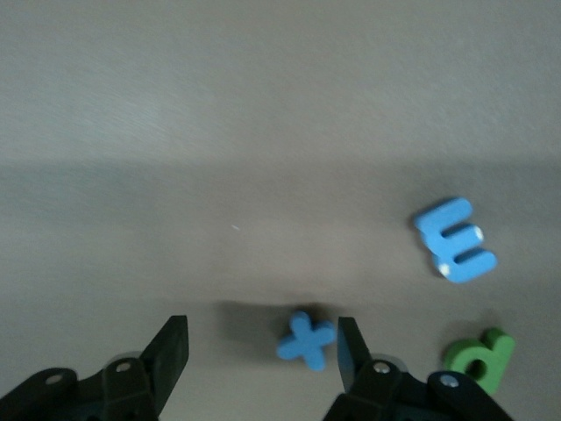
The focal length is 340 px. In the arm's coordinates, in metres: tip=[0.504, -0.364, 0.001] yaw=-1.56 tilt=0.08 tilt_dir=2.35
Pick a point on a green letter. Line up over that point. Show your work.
Green letter: at (480, 358)
Going straight down, the gripper lands at: (263, 335)
Offset right in the image ≈ 0.104 m
Offset up in the image ≈ -0.007 m
Image right, in the arm's axes = (cos(yaw), sin(yaw)) = (cos(-1.56), sin(-1.56)) = (0.011, -1.000)
Image up, in the arm's axes = (-sin(yaw), cos(yaw)) = (1.000, 0.011)
Move = offset right × image right + offset up × image up = 0.104 × (0.011, -1.000) + (-0.007) × (1.000, 0.011) = (-0.006, -0.104) m
Target = tip + move = (0.504, -0.364) + (-0.006, -0.104) = (0.498, -0.468) m
Distance to move = √((-0.006)² + (-0.104)²) = 0.104 m
Lined up before moving (within 0.02 m)? 0.104 ≥ 0.02, so no
